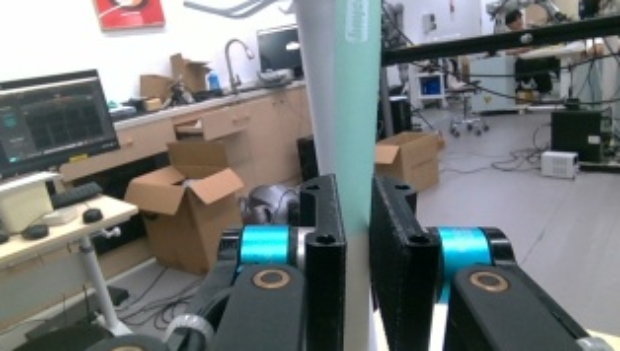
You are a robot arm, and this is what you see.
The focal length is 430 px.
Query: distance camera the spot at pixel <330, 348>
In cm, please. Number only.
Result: 8.0
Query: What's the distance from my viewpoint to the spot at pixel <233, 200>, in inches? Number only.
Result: 90.2
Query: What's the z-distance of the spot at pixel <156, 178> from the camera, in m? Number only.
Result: 2.363
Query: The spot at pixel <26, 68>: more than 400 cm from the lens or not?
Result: no
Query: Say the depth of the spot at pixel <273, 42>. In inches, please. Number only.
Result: 139.0
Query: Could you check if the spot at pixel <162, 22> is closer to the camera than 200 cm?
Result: no
